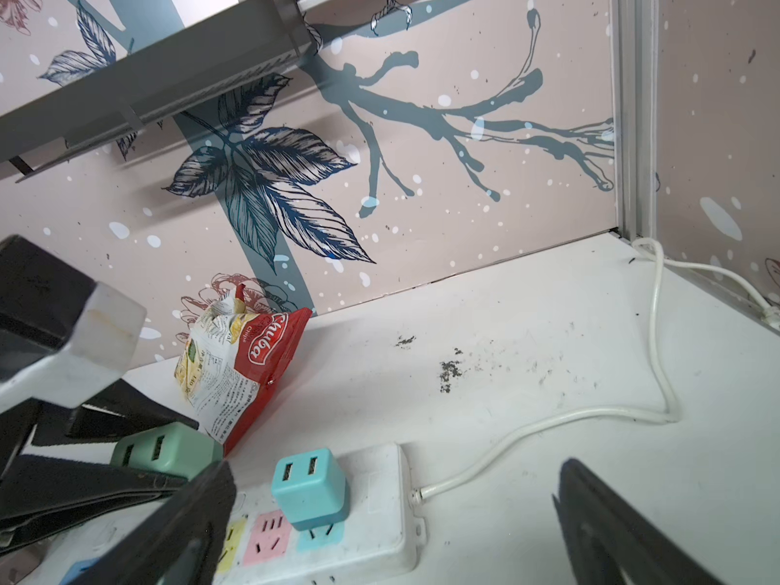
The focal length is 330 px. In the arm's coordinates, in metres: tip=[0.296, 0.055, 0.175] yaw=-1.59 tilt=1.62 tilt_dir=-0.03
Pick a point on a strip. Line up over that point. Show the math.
Strip: at (379, 526)
Where the gripper would land: below the image
Gap right in the image ≈ -0.051 m
Gap up in the image ≈ 0.075 m
Image right, in the arm's axes = (cos(yaw), sin(yaw)) = (cos(-1.59), sin(-1.59)) = (-0.019, -1.000)
Image up, in the arm's axes = (-sin(yaw), cos(yaw)) = (1.000, -0.019)
Move = gap right × image right + gap up × image up = -0.051 × (-0.019, -1.000) + 0.075 × (1.000, -0.019) = (0.076, 0.050) m
Target = tip + move = (0.296, 0.055) + (0.076, 0.050) = (0.372, 0.105) m
Distance to move = √(0.076² + 0.050²) = 0.091 m
Lined up already (within 0.02 m)? 0.091 ≥ 0.02, so no
